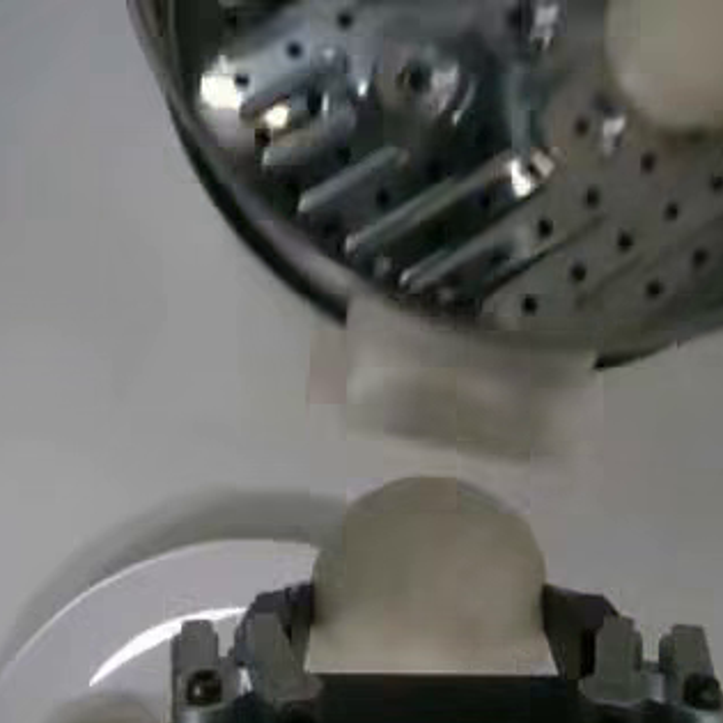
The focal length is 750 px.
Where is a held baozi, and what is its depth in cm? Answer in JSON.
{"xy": [428, 574], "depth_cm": 23.0}
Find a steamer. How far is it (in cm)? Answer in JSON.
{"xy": [568, 161], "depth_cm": 31.0}
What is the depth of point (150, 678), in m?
0.427
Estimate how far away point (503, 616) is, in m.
0.231
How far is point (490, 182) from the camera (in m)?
0.307
